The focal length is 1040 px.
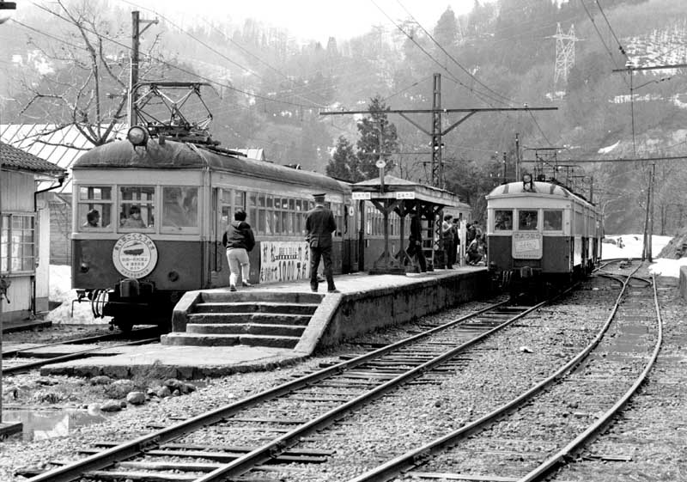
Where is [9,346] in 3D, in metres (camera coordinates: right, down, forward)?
(-4.90, 1.55, 15.32)

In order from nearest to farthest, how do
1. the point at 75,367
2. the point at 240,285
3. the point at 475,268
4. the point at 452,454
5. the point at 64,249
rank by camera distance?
1. the point at 452,454
2. the point at 75,367
3. the point at 240,285
4. the point at 475,268
5. the point at 64,249

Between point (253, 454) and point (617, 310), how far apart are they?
16644 millimetres

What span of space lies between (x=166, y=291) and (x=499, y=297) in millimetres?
13831

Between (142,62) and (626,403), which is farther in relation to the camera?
(142,62)

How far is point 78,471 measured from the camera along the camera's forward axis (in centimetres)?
692

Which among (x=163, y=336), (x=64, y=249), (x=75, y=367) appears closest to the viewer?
(x=75, y=367)

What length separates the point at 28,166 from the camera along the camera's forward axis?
1933 cm

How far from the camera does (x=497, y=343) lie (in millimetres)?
15898

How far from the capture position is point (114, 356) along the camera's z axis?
12.6 meters

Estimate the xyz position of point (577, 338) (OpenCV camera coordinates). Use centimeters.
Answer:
(377, 156, 1681)

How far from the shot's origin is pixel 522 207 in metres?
24.8

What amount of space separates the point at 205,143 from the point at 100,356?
5335 mm

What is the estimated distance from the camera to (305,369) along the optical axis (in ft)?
40.9

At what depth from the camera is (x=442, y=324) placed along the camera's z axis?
1942 cm

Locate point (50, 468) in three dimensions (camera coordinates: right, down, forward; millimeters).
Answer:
(-1990, 1545, 7078)

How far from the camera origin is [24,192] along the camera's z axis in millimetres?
20062

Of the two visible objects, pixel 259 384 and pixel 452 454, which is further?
pixel 259 384

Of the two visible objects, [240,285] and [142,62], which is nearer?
[240,285]

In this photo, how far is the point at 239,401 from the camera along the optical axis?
31.6 feet

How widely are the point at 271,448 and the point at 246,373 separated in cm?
452

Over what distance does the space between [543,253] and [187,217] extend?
1065 cm

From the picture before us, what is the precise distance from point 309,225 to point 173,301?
278 cm
